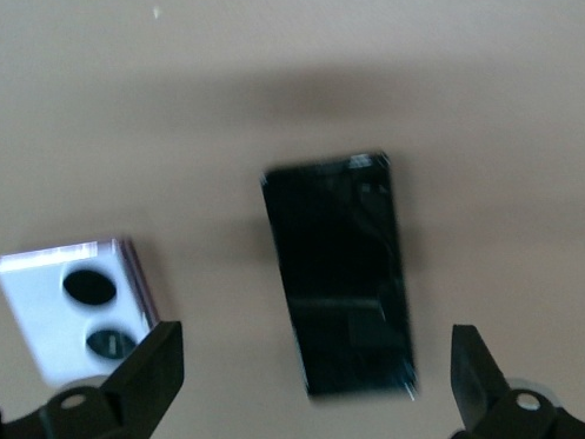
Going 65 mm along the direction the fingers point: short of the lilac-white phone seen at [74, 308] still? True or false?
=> true
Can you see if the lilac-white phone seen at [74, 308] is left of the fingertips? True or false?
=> true
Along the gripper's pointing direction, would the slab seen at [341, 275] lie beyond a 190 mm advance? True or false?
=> false
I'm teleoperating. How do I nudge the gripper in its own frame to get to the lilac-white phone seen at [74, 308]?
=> 150 mm to the left; 33 mm down; 98 mm forward
